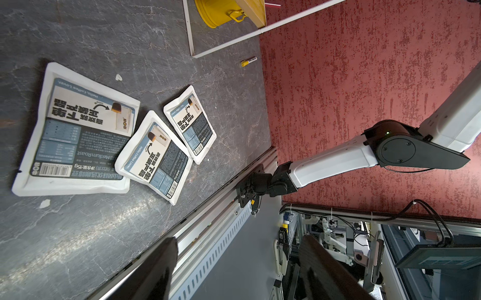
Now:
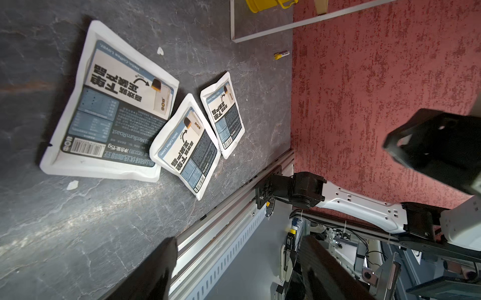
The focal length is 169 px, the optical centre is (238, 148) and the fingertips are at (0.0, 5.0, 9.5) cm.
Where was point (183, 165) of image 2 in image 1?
[152, 174]
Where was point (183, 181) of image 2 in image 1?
[154, 189]
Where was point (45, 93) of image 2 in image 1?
[11, 128]
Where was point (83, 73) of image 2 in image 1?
[44, 107]
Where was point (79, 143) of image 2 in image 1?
[47, 166]
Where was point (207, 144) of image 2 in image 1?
[175, 153]
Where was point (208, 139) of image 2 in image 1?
[176, 149]
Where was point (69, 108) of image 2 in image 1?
[34, 138]
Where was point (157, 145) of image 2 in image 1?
[122, 160]
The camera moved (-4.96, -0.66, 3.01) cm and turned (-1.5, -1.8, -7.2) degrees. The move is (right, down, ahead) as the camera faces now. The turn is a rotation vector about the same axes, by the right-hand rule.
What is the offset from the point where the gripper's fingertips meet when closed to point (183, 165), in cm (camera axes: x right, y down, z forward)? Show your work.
Same point in image 1: (152, 174)
Lens distortion: small
Without the rotation = (152, 174) rotated by (1.5, 1.8, 7.2) degrees = (157, 159)
Shift in x = 157 - 183 = -26 px
Pixels from centre = 157 - 238 = -81 px
Depth = (focal length * move right - pixels from centre * move ahead) / shift = (169 * (-4.96) - (-81) * 3.01) / (-26) = (-838.24 - (-243.81)) / (-26) = -594.43 / (-26) = 22.9 cm
Right of the camera ~ -7.4 cm
Down from the camera ~ 2.1 cm
From the fingertips = (right, down, depth) - fingertips = (-7.4, 2.1, 22.9) - (0.0, 5.0, 9.5) = (-7.4, -2.9, 13.4) cm
Between the fingers? no
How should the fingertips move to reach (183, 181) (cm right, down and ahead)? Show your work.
Same point in image 1: (154, 189)
Lens distortion: small
Without the rotation = (154, 189) rotated by (1.5, 1.8, 7.2) degrees = (157, 173)
Shift in x = 157 - 183 = -26 px
Pixels from centre = 157 - 238 = -81 px
Depth = (focal length * move right - pixels from centre * move ahead) / shift = (169 * (-4.96) - (-81) * 3.01) / (-26) = (-838.24 - (-243.81)) / (-26) = -594.43 / (-26) = 22.9 cm
Right of the camera ~ -7.4 cm
Down from the camera ~ 4.1 cm
From the fingertips = (right, down, depth) - fingertips = (-7.4, 4.1, 22.9) - (0.0, 5.0, 9.5) = (-7.4, -0.9, 13.4) cm
Between the fingers? no
